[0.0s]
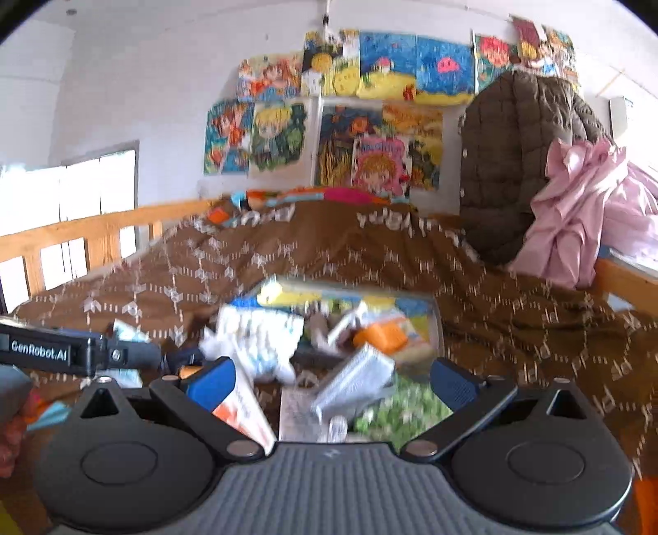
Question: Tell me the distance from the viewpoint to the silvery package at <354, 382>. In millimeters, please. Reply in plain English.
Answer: From the lens, the silvery package at <354, 382> is about 283 mm away.

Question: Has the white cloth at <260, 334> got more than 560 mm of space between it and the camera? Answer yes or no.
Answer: no

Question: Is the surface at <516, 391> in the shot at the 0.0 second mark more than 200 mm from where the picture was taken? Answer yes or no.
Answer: no

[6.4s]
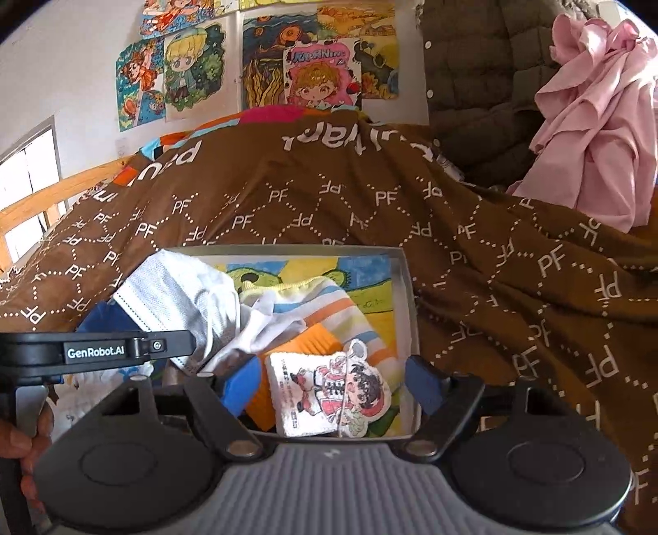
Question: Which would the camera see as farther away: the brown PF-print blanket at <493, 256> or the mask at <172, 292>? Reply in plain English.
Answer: Measured from the camera, the farther of the brown PF-print blanket at <493, 256> and the mask at <172, 292> is the brown PF-print blanket.

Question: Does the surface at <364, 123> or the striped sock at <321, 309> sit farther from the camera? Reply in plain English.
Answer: Of the two, the surface at <364, 123> and the striped sock at <321, 309>, the farther is the surface at <364, 123>.

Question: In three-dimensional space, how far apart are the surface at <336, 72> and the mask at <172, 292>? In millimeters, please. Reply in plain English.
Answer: The surface at <336, 72> and the mask at <172, 292> are 929 mm apart.

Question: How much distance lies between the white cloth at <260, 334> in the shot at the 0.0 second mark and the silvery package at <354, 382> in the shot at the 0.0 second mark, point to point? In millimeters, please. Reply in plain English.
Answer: The white cloth at <260, 334> in the shot at the 0.0 second mark and the silvery package at <354, 382> in the shot at the 0.0 second mark sit about 167 mm from each other.

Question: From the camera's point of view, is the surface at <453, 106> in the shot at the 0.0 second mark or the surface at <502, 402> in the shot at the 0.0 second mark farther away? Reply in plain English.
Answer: Of the surface at <502, 402> in the shot at the 0.0 second mark and the surface at <453, 106> in the shot at the 0.0 second mark, the more distant from the viewpoint is the surface at <453, 106> in the shot at the 0.0 second mark.

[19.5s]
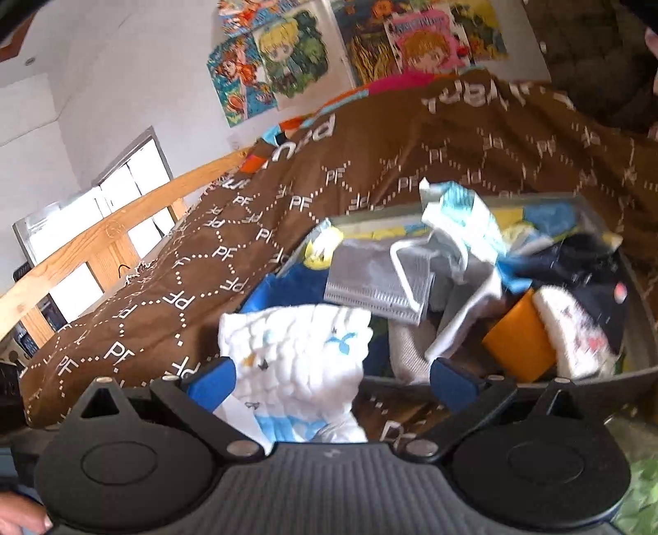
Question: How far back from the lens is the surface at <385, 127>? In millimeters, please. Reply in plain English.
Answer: Seen from the camera, the surface at <385, 127> lies at a depth of 487 mm.

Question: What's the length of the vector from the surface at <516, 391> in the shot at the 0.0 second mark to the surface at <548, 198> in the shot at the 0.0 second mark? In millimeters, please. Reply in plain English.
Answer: The distance from the surface at <516, 391> in the shot at the 0.0 second mark to the surface at <548, 198> in the shot at the 0.0 second mark is 690 mm.

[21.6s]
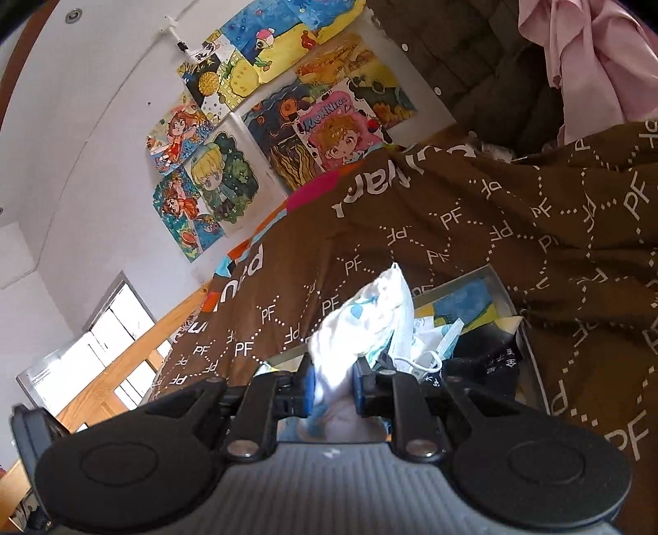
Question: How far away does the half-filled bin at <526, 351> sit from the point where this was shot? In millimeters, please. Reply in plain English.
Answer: The half-filled bin at <526, 351> has a depth from the camera of 178 mm.

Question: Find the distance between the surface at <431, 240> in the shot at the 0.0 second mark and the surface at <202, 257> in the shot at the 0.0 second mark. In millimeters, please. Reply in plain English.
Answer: As the crow flies, the surface at <431, 240> in the shot at the 0.0 second mark to the surface at <202, 257> in the shot at the 0.0 second mark is 547 mm.

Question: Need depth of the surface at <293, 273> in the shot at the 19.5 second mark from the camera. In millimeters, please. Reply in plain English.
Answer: Along the camera's viewing axis, the surface at <293, 273> in the shot at the 19.5 second mark is 357 mm out.

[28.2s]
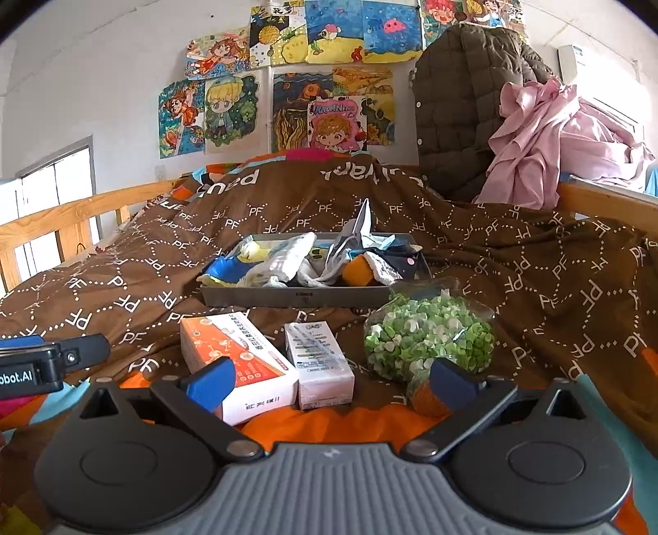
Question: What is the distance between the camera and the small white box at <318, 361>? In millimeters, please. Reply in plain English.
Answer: From the lens, the small white box at <318, 361> is about 291 mm away.

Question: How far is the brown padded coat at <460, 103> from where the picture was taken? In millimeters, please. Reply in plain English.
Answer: The depth of the brown padded coat at <460, 103> is 746 mm.

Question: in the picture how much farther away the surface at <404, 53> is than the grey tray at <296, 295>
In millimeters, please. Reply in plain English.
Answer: From the camera, the surface at <404, 53> is more distant than the grey tray at <296, 295> by 586 mm.

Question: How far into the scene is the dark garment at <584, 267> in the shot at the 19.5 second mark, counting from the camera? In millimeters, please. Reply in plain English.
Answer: The camera depth at the dark garment at <584, 267> in the shot at the 19.5 second mark is 164 mm.

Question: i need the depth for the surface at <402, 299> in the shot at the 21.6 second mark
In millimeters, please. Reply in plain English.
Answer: The distance between the lens and the surface at <402, 299> in the shot at the 21.6 second mark is 154 mm.

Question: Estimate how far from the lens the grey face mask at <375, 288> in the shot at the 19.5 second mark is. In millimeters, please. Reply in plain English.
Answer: The camera sees the grey face mask at <375, 288> in the shot at the 19.5 second mark at a depth of 207 mm.

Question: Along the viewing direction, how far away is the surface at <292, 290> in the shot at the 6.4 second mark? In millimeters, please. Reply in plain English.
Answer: The estimated depth of the surface at <292, 290> in the shot at the 6.4 second mark from the camera is 305 mm.

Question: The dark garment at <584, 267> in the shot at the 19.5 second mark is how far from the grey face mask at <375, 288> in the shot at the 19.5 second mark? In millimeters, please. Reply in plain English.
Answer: The dark garment at <584, 267> in the shot at the 19.5 second mark lies at a distance from the grey face mask at <375, 288> in the shot at the 19.5 second mark of about 160 mm.

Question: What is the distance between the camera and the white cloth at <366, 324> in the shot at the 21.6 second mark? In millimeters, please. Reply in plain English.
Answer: The picture puts the white cloth at <366, 324> in the shot at the 21.6 second mark at a depth of 140 mm.

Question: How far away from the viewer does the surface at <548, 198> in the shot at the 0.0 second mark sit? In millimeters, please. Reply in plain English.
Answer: The z-distance from the camera to the surface at <548, 198> in the shot at the 0.0 second mark is 552 mm.

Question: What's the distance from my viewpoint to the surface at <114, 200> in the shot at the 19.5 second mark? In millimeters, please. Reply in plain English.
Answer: The distance between the lens and the surface at <114, 200> in the shot at the 19.5 second mark is 1691 mm.

